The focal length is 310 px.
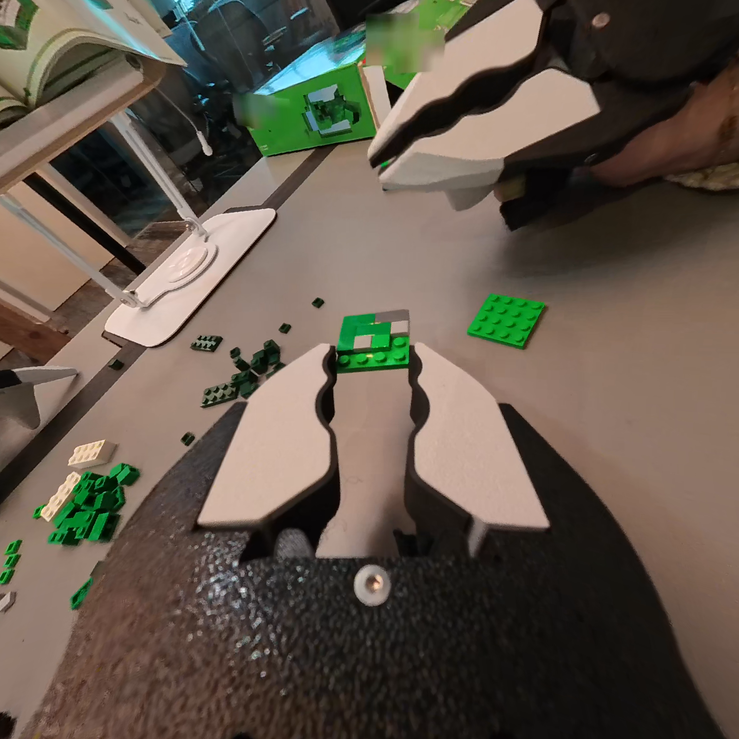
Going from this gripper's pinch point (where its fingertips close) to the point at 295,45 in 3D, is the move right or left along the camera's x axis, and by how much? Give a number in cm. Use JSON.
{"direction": "left", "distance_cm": 67.8}

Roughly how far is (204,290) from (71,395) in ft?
0.58

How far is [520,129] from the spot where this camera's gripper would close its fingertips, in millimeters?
113

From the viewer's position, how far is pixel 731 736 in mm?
83

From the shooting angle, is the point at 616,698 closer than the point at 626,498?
Yes

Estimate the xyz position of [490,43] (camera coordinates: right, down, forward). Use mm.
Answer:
(53, -144, 137)

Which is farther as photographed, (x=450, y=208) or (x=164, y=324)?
(x=164, y=324)

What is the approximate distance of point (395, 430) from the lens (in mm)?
170

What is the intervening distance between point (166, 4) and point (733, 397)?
6.97 metres

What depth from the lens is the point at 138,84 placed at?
309 millimetres

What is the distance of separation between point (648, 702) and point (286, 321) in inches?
10.27

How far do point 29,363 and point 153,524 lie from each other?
11.342ft

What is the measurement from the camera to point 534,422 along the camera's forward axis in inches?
5.73

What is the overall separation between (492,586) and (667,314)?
171 millimetres

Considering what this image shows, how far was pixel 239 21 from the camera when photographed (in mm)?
2646

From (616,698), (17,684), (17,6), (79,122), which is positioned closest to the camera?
(616,698)

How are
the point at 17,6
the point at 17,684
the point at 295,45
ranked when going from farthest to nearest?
the point at 295,45
the point at 17,6
the point at 17,684

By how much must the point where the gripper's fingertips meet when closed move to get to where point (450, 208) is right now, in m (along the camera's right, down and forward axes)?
(0.068, -0.128, 0.120)

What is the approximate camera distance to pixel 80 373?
0.35 meters

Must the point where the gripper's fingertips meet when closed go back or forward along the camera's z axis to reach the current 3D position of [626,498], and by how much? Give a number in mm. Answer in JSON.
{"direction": "back", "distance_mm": 25}

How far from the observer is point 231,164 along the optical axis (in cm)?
267.8

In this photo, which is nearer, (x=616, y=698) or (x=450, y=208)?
(x=616, y=698)

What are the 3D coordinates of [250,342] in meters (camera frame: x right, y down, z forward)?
(-0.102, -0.023, 0.266)

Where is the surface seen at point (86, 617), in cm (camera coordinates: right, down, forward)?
(-4.4, 3.9, 4.9)

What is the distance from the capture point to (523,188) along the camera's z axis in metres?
0.17

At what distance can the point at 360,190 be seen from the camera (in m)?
0.35

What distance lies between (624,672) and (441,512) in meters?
0.03
